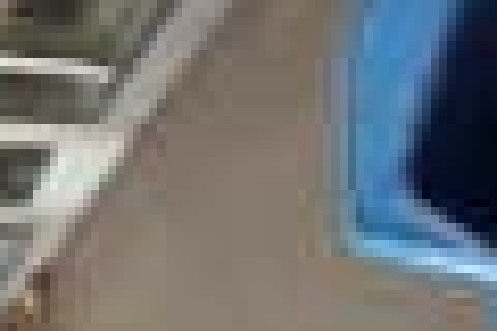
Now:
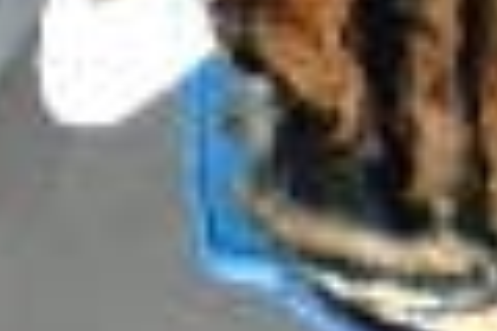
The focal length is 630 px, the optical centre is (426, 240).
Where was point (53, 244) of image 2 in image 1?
[216, 235]
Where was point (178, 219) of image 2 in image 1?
[330, 207]
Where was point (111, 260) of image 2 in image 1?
[267, 251]
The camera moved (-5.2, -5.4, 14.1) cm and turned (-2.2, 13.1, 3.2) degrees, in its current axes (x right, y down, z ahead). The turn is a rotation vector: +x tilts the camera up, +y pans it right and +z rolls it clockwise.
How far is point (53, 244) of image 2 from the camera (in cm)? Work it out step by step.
Same point in image 1: (216, 235)
Lens distortion: too large to triangulate
Estimated depth ≈ 184.4 cm
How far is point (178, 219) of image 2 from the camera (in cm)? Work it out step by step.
Same point in image 1: (330, 207)
Lens distortion: too large to triangulate
Estimated depth ≈ 152.5 cm
